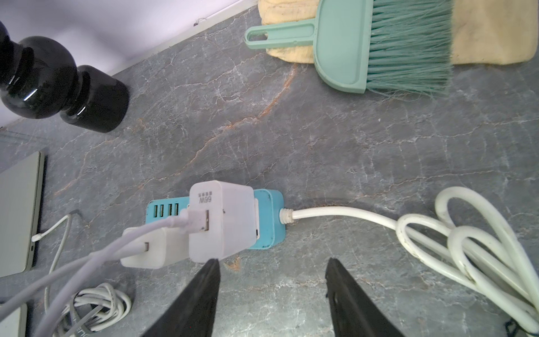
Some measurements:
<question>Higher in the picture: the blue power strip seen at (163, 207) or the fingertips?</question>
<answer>In the picture, the blue power strip seen at (163, 207) appears higher than the fingertips.</answer>
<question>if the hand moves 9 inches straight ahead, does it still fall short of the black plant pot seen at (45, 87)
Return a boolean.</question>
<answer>False</answer>
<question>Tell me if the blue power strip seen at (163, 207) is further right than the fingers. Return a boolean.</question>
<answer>False</answer>
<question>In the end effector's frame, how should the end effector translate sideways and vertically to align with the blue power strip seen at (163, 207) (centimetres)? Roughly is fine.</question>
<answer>It's 12 centimetres left and 5 centimetres down.</answer>
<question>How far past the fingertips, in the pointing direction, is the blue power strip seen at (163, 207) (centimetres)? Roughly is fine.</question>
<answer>I'd say 11 centimetres.</answer>
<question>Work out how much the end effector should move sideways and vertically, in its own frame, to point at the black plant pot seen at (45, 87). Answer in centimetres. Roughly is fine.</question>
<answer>It's 28 centimetres left and 6 centimetres up in the gripper's frame.</answer>
